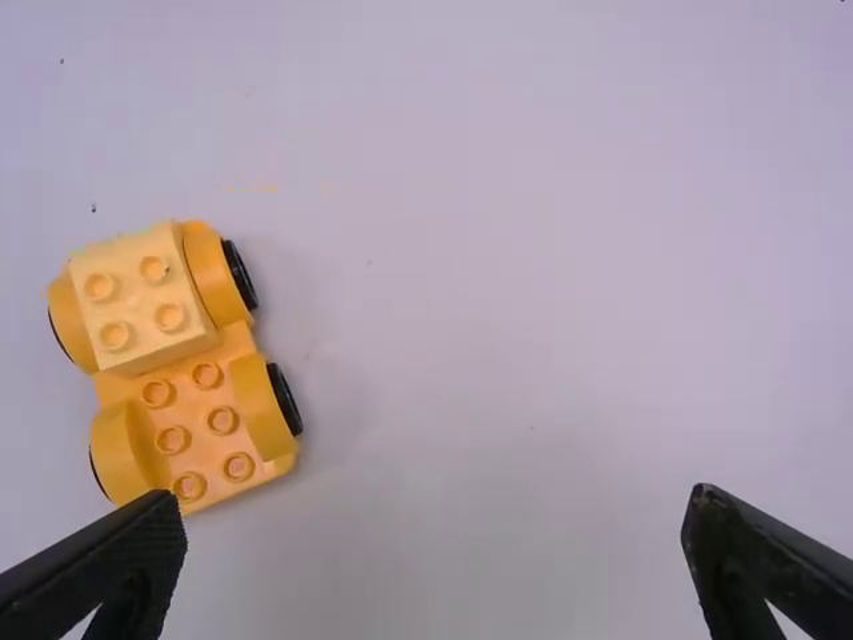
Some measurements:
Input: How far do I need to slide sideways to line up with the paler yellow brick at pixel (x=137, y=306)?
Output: Left: 8.8 cm
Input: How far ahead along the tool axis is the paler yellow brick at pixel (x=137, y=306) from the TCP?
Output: 7.2 cm
